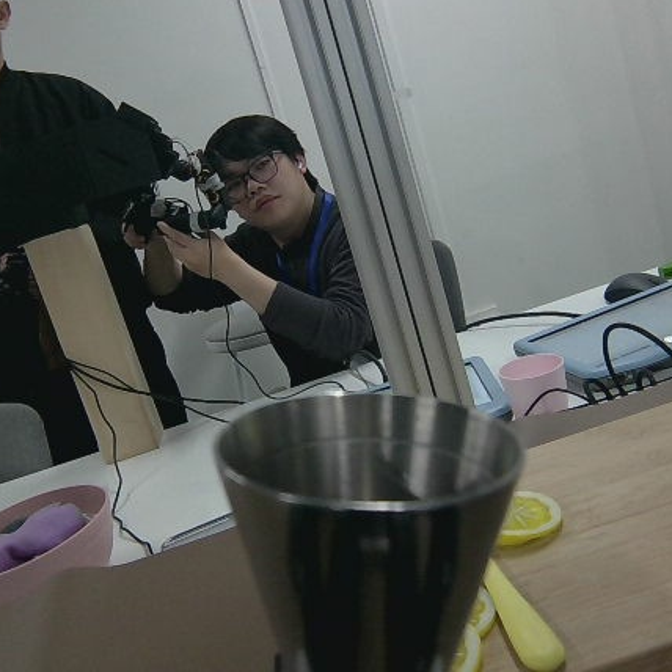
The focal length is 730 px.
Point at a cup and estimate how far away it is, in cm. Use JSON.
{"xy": [529, 374], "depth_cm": 85.6}
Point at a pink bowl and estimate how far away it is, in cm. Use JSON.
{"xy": [84, 550], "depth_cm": 75.3}
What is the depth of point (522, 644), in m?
0.366
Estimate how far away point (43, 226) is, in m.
1.164
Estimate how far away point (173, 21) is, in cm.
235.1
